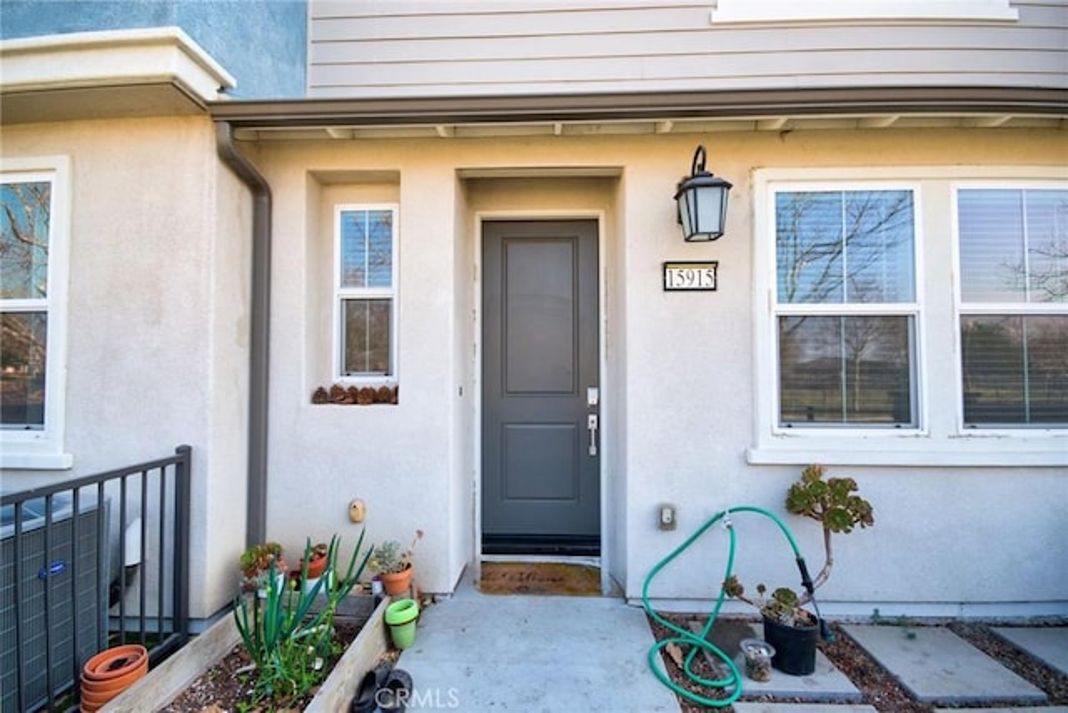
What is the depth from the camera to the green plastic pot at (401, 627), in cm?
235.5
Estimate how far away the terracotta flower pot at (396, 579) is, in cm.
261.5
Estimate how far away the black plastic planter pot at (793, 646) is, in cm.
220.3
